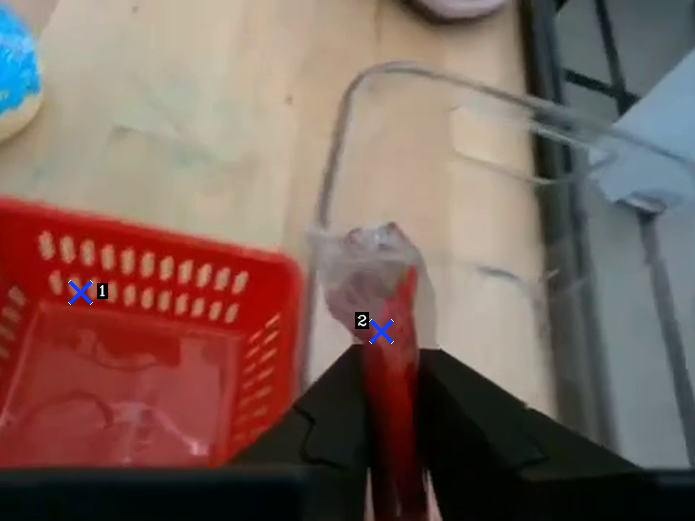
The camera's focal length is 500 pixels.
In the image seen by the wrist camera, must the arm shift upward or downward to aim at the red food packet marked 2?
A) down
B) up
B) up
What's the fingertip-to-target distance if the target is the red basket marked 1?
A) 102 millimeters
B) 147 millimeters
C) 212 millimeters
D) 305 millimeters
B) 147 millimeters
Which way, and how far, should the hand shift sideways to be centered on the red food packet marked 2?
left: 3 millimeters
